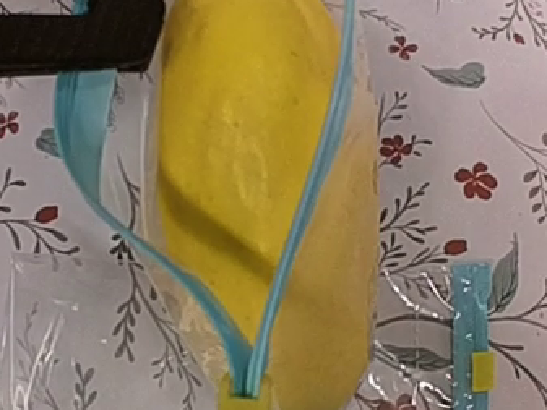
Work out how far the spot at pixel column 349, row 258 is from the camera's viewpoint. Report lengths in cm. 12.0
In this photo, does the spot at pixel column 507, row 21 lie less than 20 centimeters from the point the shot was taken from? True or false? False.
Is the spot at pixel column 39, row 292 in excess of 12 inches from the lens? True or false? False.
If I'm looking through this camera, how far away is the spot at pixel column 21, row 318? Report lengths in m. 0.210
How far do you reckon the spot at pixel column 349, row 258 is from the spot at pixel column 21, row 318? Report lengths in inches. 6.1
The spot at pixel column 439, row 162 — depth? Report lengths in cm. 21.9
